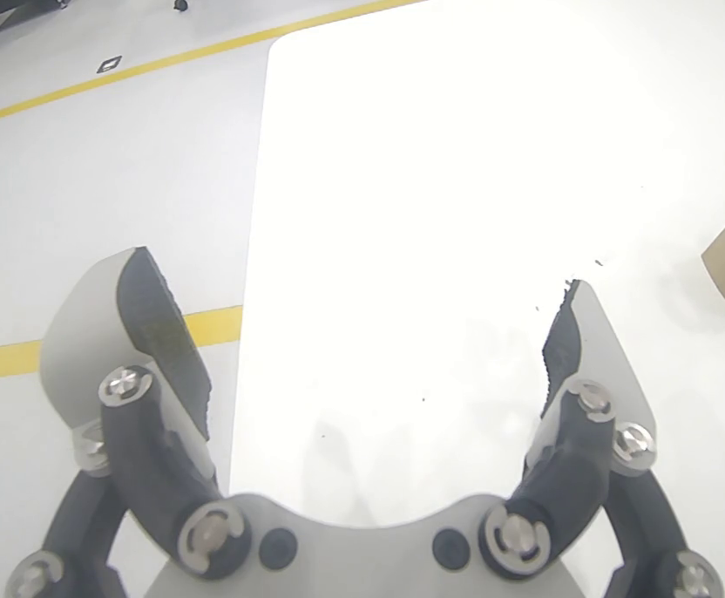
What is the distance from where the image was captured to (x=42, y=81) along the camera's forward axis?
2.09 meters

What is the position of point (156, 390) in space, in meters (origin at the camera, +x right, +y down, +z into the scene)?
(-0.041, 0.018, 0.084)

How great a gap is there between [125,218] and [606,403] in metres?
1.59

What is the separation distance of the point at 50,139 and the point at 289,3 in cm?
130.1

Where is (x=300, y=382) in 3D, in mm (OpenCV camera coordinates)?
(-37, 49, 252)

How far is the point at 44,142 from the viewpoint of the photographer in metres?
1.77

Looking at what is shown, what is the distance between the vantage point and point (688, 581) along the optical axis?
6.6 centimetres

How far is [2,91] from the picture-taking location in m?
2.14

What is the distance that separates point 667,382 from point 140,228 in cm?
147.0

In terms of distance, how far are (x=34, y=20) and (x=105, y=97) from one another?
1.67 metres

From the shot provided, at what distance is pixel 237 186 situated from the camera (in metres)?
1.34

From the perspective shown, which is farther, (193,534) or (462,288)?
(462,288)

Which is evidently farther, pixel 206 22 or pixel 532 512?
pixel 206 22

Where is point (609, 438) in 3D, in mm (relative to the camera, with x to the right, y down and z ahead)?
(45, 26, 76)

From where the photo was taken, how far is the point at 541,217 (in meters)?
0.27

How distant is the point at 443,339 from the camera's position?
24.5 centimetres

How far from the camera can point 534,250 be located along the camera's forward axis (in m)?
0.26

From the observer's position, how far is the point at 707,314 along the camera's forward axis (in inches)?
8.54

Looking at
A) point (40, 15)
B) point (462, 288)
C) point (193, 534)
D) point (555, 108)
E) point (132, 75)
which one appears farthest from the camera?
point (40, 15)

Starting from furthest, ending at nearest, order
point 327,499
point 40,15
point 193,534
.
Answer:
point 40,15 → point 327,499 → point 193,534

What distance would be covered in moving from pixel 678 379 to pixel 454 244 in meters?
0.14

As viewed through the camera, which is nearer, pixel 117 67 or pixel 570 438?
pixel 570 438

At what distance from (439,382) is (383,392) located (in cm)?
3.2
